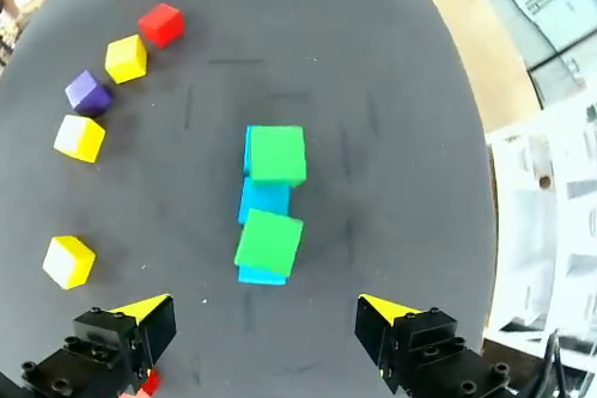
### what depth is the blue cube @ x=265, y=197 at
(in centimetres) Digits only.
16.0

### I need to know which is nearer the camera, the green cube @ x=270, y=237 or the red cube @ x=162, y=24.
green cube

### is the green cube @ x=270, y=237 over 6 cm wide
No.

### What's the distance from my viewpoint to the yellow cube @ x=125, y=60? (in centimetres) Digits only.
15.6

